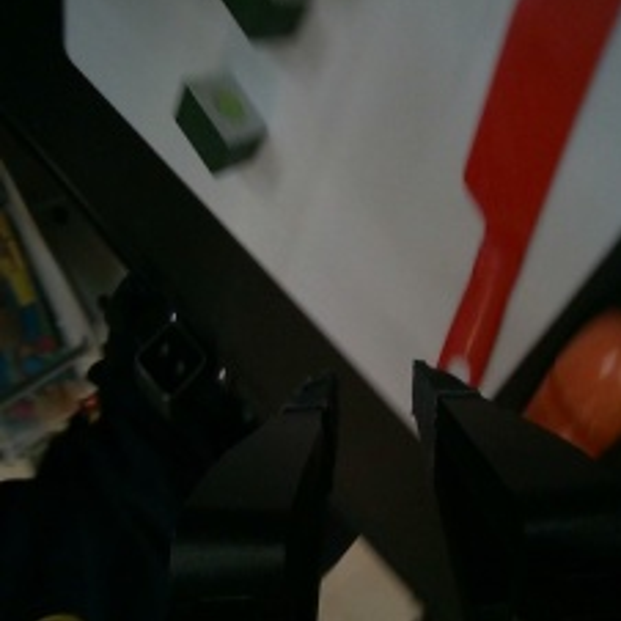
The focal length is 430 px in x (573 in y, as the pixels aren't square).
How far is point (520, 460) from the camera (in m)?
0.08
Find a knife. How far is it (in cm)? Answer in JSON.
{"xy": [523, 149], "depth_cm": 19.5}
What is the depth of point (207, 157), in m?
0.24
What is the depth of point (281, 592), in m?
0.07
